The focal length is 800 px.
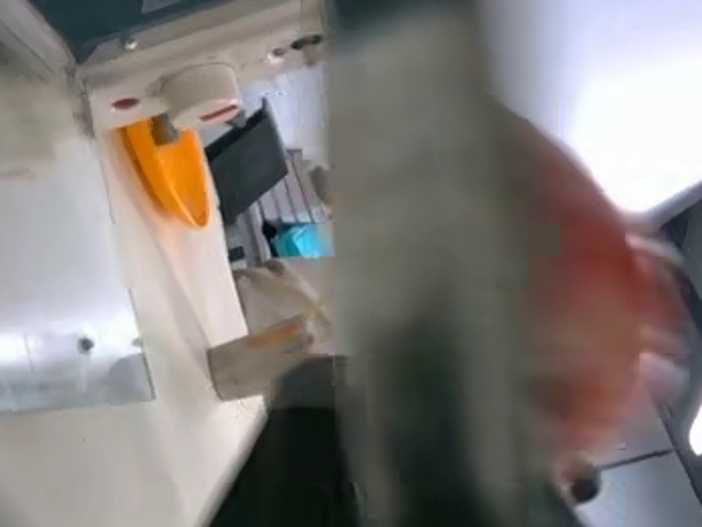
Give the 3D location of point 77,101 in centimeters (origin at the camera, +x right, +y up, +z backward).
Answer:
(-13.8, 8.1, -40.0)

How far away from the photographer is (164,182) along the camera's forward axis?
1.839ft

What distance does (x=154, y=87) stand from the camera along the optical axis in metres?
0.414

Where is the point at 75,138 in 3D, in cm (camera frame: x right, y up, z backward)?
(-13.7, 6.2, -39.3)

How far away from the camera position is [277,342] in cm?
61.8

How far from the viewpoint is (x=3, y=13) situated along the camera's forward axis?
1.060 feet

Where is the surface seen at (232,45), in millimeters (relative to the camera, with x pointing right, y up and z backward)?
(-58, 107, -398)

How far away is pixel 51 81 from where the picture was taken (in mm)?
373

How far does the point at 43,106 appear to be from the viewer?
0.361 meters

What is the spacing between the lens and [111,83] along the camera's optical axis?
400 millimetres

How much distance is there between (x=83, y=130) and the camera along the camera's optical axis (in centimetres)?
40.8

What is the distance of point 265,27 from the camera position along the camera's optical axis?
1.284 feet
